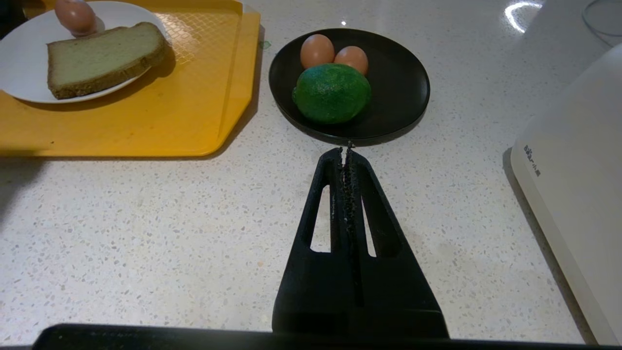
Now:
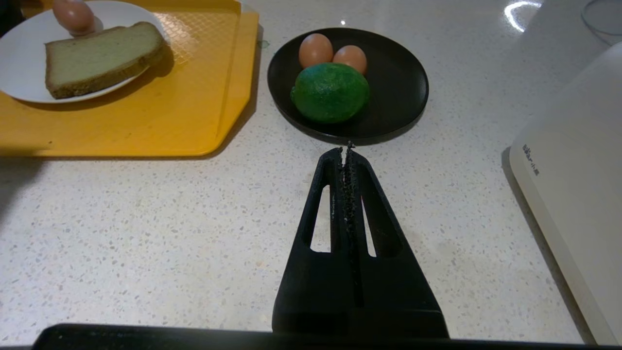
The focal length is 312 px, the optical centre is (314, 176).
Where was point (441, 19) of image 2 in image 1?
[442, 20]
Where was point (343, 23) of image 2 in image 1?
[344, 24]
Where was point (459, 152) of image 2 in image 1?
[461, 153]
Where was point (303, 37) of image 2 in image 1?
[304, 37]
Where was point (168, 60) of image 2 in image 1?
[170, 60]
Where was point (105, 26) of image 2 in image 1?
[106, 26]
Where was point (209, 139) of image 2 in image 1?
[211, 139]
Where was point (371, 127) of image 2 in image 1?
[372, 128]
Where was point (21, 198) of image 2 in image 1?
[23, 198]
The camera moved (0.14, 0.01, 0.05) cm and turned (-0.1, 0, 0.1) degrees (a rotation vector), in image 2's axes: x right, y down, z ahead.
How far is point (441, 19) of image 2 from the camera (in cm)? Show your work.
Match in image 1: (442, 20)
Lens distortion: small
With the camera's turn undone = (442, 20) rotated by (0.1, 0, -0.1) degrees = (442, 19)
Disparity in x = 442 - 441 = 1 px, too small to triangulate
Depth by eye ≈ 49.8 cm
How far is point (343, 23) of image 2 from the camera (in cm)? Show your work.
Match in image 1: (344, 24)
Lens distortion: small
With the camera's turn undone = (344, 24) rotated by (0.1, 0, -0.1) degrees = (344, 23)
Disparity in x = 344 - 343 = 1 px, too small to triangulate
Depth by eye ≈ 47.9 cm
